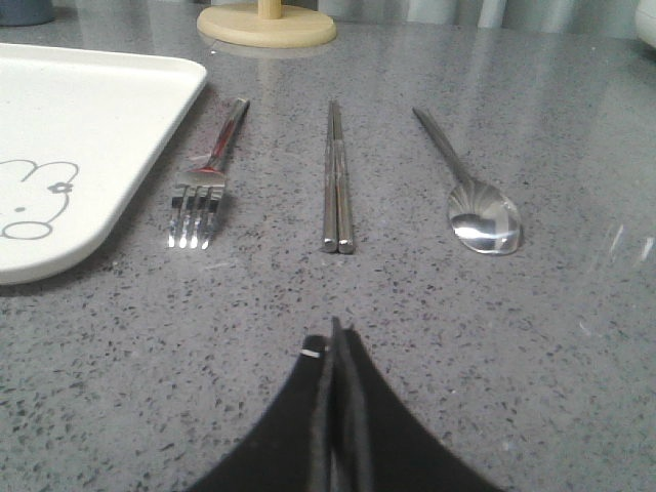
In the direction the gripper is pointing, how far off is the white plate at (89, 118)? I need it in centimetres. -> 23.2 centimetres
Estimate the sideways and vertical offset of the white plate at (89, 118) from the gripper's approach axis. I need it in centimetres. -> 15.5 centimetres left and 2.6 centimetres up
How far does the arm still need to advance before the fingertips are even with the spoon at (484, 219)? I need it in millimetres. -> 150 millimetres
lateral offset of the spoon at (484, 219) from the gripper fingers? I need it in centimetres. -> 7.8 centimetres right
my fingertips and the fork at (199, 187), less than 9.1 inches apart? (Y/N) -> Y
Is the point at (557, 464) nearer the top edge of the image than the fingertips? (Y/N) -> N
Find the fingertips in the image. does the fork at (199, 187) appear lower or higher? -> higher
